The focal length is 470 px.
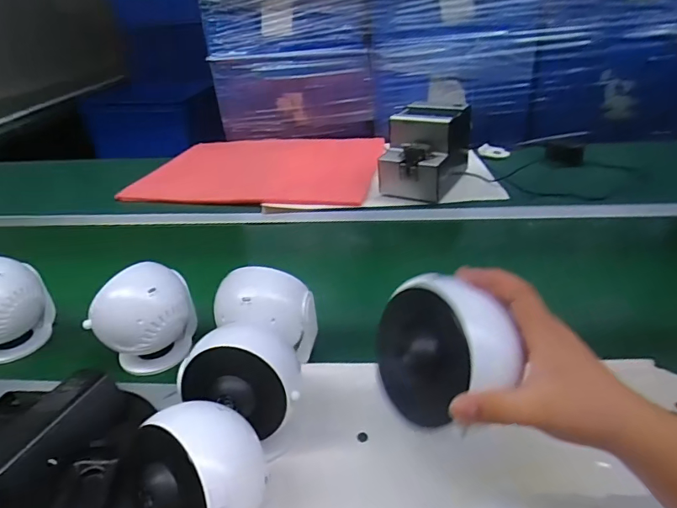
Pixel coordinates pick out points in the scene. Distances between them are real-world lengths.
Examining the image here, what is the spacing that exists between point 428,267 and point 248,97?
65.9 centimetres

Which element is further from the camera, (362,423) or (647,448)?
(362,423)

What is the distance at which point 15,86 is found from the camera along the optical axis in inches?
87.27

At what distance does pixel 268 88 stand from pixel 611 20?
2.875 ft

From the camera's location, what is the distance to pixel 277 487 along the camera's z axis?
42.3cm

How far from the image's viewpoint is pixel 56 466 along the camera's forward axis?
41.9cm

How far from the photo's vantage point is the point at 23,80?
7.288 ft

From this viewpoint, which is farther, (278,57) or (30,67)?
(30,67)

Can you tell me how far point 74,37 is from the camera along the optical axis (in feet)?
7.296

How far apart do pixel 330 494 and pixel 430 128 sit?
67.3 cm

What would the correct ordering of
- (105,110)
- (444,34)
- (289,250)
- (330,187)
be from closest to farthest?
(330,187) < (444,34) < (289,250) < (105,110)

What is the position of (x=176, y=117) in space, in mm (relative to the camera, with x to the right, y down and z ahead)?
(-735, -619, 2120)

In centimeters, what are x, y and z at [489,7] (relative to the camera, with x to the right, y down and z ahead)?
(36.0, -59.1, 112.2)

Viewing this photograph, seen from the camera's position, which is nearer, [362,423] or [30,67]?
[362,423]

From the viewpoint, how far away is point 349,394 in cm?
50.1

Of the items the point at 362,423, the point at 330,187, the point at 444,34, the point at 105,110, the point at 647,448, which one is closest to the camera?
the point at 647,448

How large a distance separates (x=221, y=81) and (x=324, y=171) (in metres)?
0.421

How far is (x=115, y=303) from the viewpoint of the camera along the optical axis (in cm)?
51.7

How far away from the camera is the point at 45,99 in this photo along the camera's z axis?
2299 mm

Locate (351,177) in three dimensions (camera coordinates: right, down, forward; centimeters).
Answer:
(2.8, -17.1, 104.0)

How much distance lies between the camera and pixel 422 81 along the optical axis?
4.072 ft

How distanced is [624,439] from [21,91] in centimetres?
273.5

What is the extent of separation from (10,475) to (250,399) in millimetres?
212
